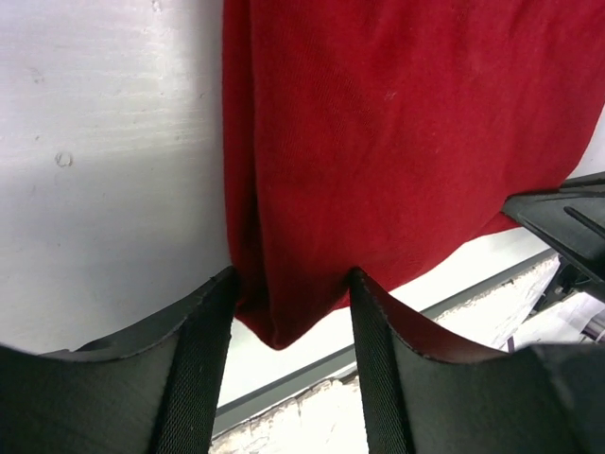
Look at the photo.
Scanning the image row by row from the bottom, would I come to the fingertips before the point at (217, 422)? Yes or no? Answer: No
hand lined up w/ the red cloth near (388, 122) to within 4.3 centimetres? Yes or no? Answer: No
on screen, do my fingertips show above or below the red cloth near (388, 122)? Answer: Below
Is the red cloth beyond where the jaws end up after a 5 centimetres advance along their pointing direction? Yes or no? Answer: No
